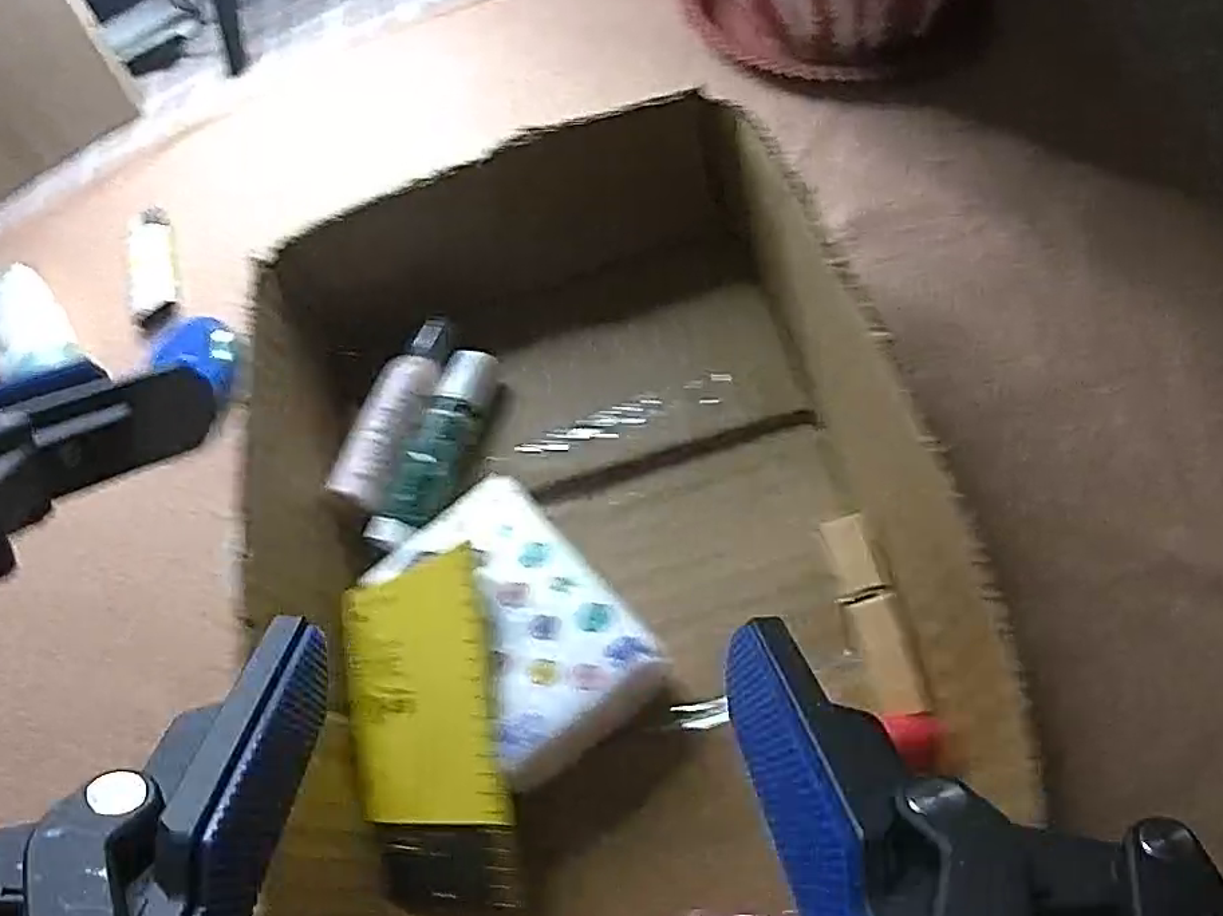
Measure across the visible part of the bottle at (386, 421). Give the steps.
True size ≈ 7.1 cm
Endpoints: (343, 513), (435, 319)
Apparent size = √((435 - 343)² + (513 - 319)²) = 215 px
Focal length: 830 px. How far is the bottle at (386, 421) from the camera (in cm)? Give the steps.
Depth = focal length × true size / apparent size = 830 × 7.1 / 215 = 27.4 cm
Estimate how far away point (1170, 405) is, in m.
0.206
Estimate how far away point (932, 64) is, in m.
0.302
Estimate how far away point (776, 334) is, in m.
0.256
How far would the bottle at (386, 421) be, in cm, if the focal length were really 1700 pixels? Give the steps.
Depth = focal length × true size / apparent size = 1700 × 7.1 / 215 = 56.1 cm
